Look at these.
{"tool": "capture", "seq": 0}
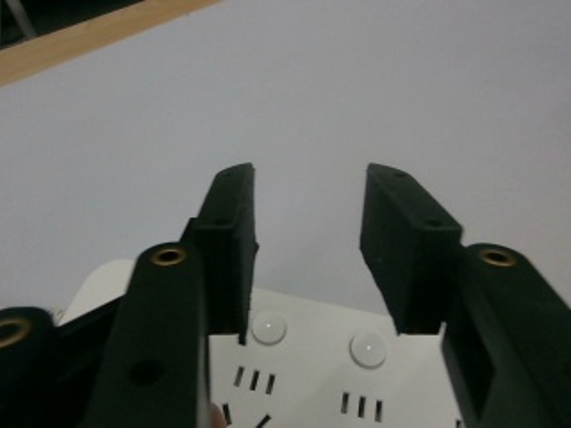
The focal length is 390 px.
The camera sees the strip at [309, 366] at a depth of 158 millimeters.
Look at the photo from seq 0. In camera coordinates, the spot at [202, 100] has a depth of 317 millimeters.
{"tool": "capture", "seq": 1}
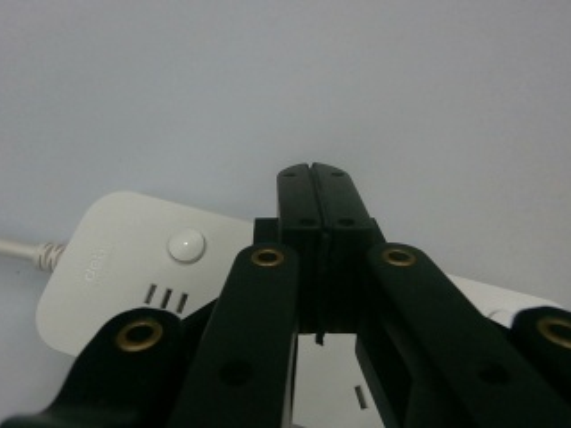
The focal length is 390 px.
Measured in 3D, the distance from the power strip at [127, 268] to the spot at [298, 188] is 85 millimeters.
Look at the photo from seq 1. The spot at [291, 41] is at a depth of 255 millimeters.
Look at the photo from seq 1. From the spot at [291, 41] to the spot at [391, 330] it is 231 millimeters.
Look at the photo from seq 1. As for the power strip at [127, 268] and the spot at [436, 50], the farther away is the spot at [436, 50].
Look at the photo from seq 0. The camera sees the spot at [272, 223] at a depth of 239 millimeters.
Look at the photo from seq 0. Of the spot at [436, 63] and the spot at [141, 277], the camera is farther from the spot at [436, 63].
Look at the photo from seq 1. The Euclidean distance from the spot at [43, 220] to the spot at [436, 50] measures 256 millimeters.
